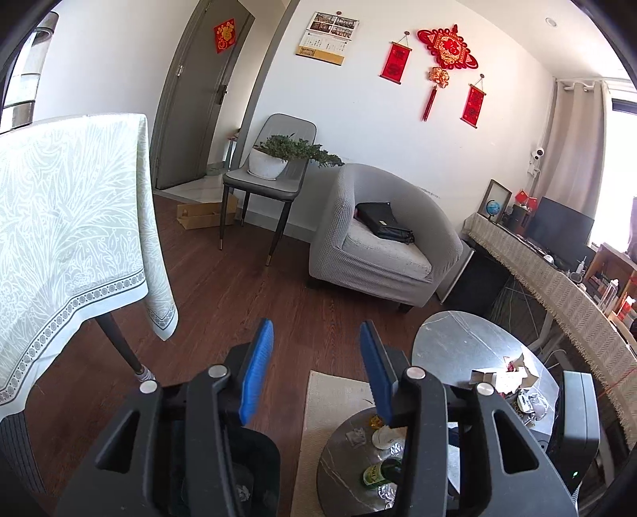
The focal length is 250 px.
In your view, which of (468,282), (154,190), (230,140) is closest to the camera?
(468,282)

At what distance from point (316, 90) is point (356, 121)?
1.113 feet

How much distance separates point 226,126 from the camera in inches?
95.14

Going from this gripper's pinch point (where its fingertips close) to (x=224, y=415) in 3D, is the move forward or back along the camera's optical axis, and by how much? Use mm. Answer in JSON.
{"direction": "back", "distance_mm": 65}

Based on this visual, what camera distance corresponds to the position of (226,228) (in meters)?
1.60

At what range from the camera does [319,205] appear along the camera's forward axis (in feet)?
5.43

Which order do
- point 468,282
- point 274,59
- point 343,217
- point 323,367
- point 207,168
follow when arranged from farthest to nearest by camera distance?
point 207,168 > point 468,282 > point 274,59 > point 343,217 > point 323,367

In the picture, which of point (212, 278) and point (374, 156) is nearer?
point (212, 278)

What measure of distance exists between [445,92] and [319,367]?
5.983ft

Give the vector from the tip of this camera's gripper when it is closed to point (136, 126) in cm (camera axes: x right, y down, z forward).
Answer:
(-24.5, -22.1, 9.4)

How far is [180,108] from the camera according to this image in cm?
158.1

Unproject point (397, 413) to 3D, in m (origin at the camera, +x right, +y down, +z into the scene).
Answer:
(0.027, 0.049, 0.066)

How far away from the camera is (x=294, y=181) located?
140.7 centimetres

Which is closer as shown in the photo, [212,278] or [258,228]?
[212,278]

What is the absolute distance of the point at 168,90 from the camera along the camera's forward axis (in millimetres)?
1328

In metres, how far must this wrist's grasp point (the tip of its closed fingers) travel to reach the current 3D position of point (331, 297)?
1.18

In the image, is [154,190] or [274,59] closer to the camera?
[274,59]

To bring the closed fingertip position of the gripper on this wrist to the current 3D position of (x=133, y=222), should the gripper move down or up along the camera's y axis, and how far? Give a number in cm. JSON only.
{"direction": "up", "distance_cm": 9.4}

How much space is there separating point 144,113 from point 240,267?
149.0cm

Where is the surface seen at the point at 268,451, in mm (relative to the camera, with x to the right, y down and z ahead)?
(-88, 346, 346)

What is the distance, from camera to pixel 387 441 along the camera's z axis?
477 millimetres

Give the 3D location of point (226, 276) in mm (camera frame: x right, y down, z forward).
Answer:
(-451, 64, 1167)

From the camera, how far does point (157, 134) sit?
150.3 cm

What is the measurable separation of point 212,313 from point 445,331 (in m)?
0.85

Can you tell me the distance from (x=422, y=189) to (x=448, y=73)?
3.014 ft

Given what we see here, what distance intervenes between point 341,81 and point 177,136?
1.51 m

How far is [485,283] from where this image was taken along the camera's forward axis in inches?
58.77
